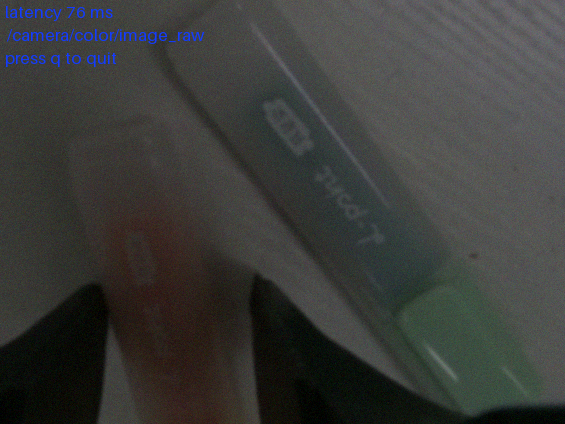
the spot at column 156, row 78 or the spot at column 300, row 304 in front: The spot at column 156, row 78.
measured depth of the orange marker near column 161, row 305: 132 mm.
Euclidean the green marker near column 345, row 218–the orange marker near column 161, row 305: 43 mm.
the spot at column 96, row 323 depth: 122 mm.
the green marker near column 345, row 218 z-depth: 133 mm.
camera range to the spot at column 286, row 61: 122 mm.
